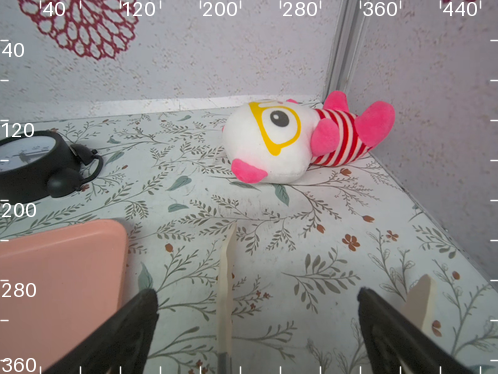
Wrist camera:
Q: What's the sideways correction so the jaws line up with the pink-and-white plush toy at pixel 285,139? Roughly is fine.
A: From here, 3 cm right.
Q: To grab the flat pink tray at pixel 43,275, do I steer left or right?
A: Confirmed: left.
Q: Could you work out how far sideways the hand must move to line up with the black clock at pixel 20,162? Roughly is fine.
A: For the black clock at pixel 20,162: 28 cm left.
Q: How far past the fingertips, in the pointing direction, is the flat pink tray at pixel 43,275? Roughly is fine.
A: Around 7 cm forward.
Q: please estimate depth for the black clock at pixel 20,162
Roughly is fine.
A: Somewhere near 24 cm.
